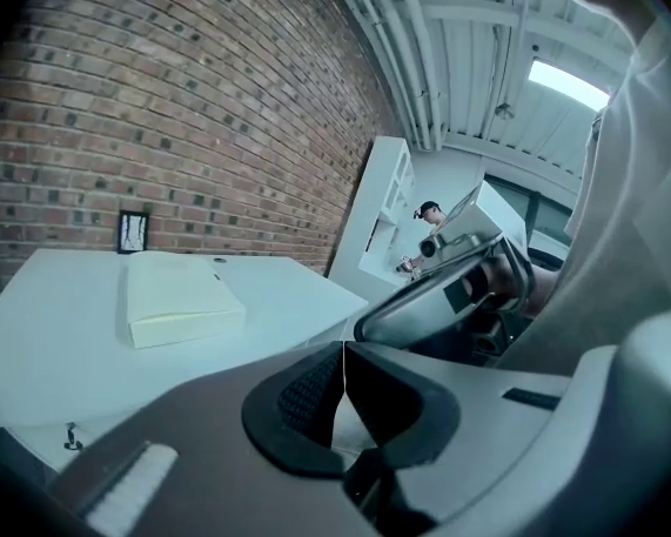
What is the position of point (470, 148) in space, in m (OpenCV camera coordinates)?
(1.876, -1.635, 1.770)

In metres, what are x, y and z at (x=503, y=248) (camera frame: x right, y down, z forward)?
(0.133, -0.014, 0.108)

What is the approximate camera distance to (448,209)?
2.09 m

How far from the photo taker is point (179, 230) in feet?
1.91

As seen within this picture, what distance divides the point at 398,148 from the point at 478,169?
1.64 m

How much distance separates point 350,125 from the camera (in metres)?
1.10

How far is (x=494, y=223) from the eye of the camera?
4.32 inches

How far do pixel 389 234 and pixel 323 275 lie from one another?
921mm

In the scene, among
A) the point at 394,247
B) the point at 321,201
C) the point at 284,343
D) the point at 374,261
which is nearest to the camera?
the point at 284,343

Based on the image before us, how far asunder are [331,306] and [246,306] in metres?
0.33

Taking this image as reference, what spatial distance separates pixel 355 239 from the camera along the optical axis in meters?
1.48

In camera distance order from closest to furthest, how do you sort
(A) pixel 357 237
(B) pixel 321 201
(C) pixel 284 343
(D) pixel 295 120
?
1. (C) pixel 284 343
2. (D) pixel 295 120
3. (B) pixel 321 201
4. (A) pixel 357 237

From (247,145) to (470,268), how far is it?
917mm

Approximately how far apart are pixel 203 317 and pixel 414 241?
2366 millimetres

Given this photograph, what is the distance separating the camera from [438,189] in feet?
6.97

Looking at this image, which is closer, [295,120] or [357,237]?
[295,120]

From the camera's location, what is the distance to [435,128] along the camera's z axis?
1566 mm

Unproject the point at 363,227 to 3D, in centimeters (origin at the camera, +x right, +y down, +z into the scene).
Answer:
(23.4, -34.1, 143.4)

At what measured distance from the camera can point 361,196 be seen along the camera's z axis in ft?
4.68

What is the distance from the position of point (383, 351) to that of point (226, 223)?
883mm

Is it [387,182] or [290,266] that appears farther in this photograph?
[387,182]

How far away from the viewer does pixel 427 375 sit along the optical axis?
67mm
